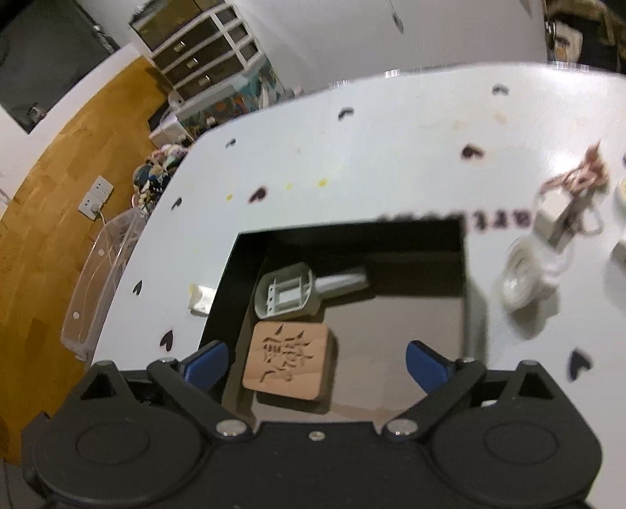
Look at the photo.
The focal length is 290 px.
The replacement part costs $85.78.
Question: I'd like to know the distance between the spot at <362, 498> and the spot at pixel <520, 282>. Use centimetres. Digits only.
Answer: 21

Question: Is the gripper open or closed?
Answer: Open

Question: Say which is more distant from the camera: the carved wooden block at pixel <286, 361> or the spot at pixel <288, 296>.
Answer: spot at pixel <288, 296>

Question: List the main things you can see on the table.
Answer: Open black box, carved wooden block, pale plastic object with a handle, white items with cords, dark heart shapes

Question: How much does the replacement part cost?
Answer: $85.78

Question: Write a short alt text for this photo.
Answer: A gripper with blue-tipped fingers reaches toward an open box on a white table.

